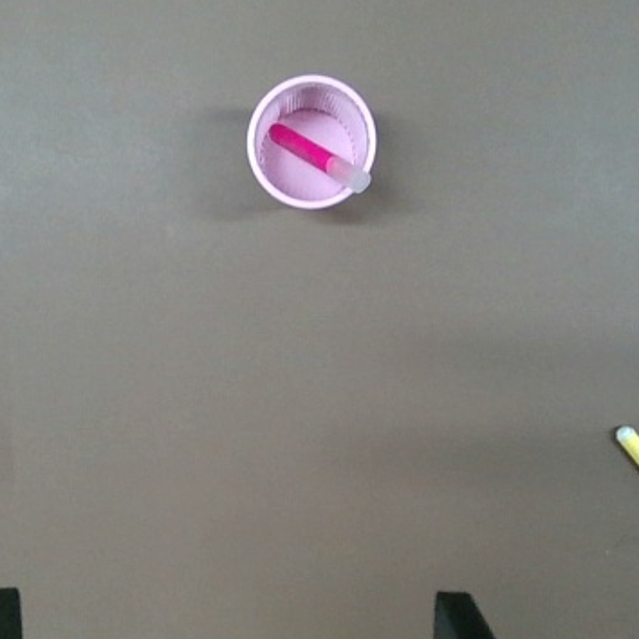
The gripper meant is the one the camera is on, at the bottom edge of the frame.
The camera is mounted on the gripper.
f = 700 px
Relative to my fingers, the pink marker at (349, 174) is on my right.
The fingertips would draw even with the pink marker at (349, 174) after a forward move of 33.4 centimeters.
